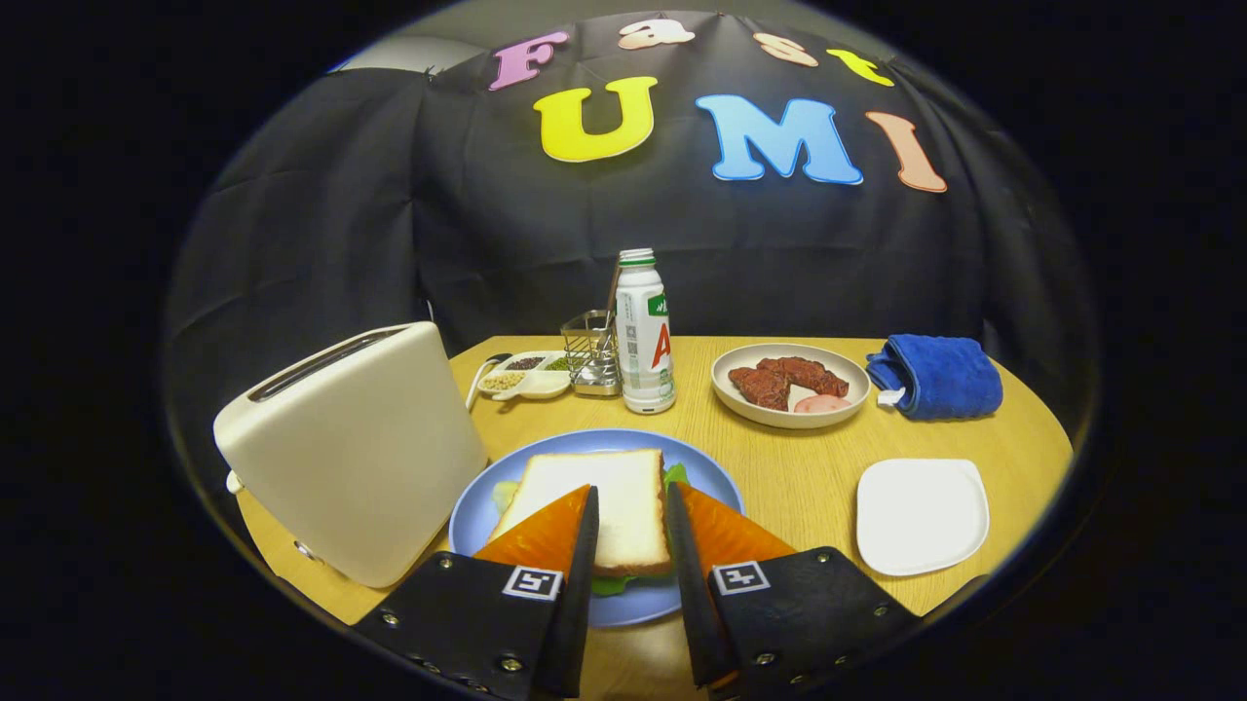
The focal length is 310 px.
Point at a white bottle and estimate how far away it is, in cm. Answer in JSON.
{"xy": [643, 336], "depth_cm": 31.9}
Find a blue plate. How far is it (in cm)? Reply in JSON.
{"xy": [585, 444], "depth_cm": 27.2}
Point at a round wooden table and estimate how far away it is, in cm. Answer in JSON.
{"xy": [779, 467], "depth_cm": 24.0}
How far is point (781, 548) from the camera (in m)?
0.07
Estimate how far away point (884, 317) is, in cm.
54.1
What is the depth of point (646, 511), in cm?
14.6
